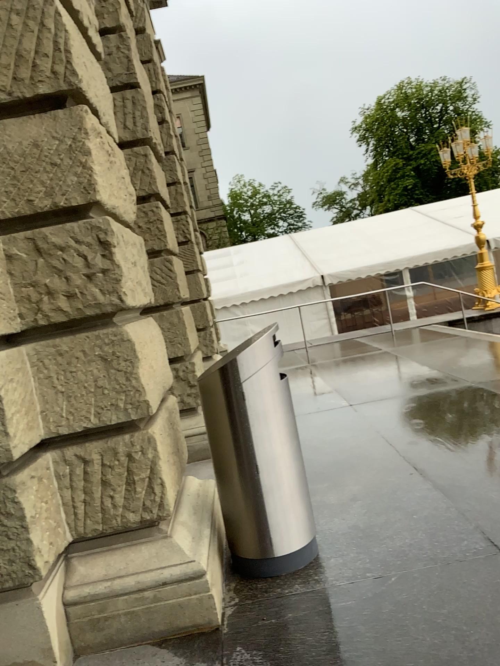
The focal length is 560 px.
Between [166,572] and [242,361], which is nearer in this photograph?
[166,572]

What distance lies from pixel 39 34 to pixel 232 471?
228 cm

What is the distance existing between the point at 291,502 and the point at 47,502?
1239mm

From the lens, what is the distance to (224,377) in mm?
2850

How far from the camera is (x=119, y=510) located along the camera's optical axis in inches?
104

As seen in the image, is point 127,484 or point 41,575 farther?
point 127,484

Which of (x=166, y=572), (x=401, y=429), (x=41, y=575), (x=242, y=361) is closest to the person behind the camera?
(x=41, y=575)

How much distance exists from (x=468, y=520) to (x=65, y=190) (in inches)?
106

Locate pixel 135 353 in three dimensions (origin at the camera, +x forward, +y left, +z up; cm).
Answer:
(266, 55, -11)

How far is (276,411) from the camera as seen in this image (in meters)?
2.93

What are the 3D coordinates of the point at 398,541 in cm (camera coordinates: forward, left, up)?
(298, -79, -113)

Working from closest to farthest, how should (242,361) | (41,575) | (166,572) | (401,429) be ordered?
(41,575) → (166,572) → (242,361) → (401,429)

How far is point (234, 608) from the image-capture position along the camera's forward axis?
2.65 metres

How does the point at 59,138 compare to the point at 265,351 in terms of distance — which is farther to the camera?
the point at 265,351

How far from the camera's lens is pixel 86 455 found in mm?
2602

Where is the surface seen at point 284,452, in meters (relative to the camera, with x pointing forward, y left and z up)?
(2.96, -0.17, -0.65)

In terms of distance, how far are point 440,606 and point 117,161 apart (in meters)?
2.64

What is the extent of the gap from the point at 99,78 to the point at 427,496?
10.3 ft

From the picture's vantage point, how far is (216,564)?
283 centimetres

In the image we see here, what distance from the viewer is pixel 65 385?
2584 millimetres

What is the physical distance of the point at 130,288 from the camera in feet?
8.77

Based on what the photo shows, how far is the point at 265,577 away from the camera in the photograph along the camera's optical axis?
9.41ft

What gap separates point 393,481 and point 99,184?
269 centimetres
